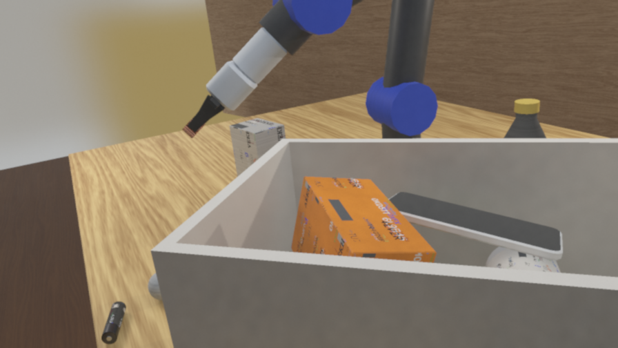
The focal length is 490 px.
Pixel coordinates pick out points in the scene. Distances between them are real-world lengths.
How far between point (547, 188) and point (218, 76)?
1.397 ft

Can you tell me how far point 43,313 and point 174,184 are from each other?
57.80 inches

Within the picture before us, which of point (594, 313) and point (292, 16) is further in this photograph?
point (292, 16)

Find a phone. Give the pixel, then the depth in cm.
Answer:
(481,226), 43.6 cm

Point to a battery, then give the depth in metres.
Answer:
(114,322), 0.613 metres

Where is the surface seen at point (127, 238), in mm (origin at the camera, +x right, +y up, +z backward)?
(-321, -114, -873)

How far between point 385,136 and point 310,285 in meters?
0.547

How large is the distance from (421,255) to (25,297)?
2.436m

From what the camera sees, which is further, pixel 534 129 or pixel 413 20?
pixel 413 20

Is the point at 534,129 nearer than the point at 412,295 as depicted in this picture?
No

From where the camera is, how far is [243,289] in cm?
33.1

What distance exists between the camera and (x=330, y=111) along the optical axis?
161.1 centimetres

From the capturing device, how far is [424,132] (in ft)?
4.232

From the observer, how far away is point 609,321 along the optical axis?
0.856ft

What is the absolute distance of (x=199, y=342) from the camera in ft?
1.189

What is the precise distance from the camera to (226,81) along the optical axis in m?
0.668

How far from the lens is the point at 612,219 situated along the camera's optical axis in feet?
1.577

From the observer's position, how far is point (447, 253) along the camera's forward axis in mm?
548

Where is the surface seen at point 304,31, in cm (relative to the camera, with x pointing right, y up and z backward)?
(-0.6, 19.2, -66.7)
